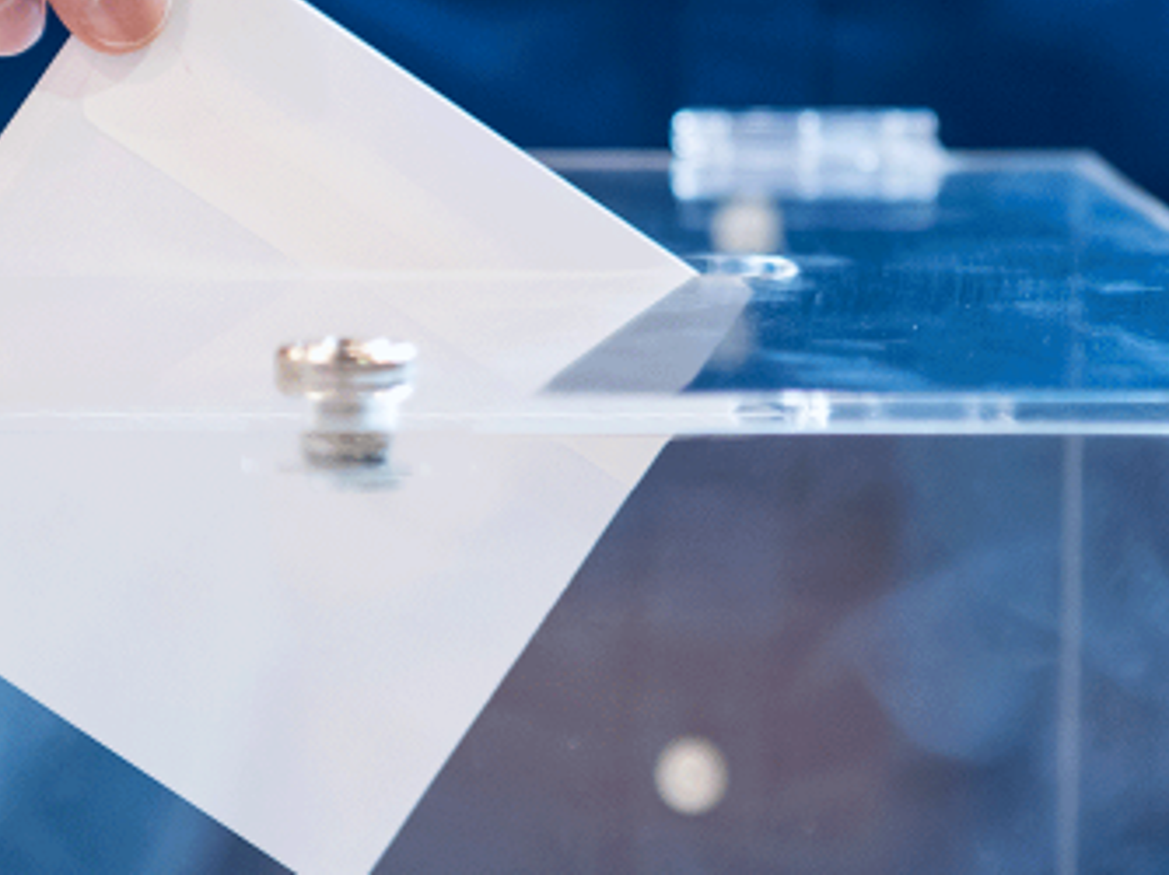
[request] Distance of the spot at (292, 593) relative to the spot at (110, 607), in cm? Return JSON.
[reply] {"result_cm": 2.6}
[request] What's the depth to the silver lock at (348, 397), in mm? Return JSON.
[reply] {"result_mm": 393}
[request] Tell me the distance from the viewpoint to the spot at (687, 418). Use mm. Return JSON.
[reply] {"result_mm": 392}
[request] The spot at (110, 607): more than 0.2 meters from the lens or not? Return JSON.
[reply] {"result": true}
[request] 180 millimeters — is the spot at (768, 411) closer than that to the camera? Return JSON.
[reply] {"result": false}
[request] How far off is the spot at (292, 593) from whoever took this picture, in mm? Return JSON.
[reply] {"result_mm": 400}
